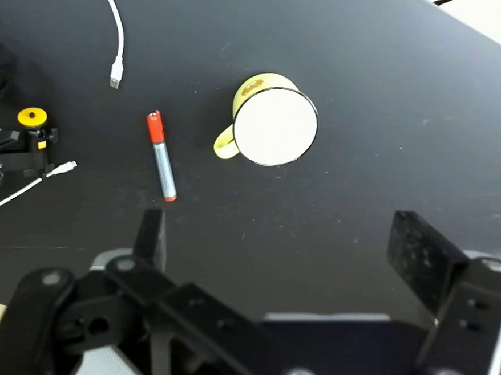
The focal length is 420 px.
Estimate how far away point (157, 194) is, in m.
0.614
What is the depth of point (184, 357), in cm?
10.0
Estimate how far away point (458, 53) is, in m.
0.518
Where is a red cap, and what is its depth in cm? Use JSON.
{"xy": [154, 116], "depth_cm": 54.1}
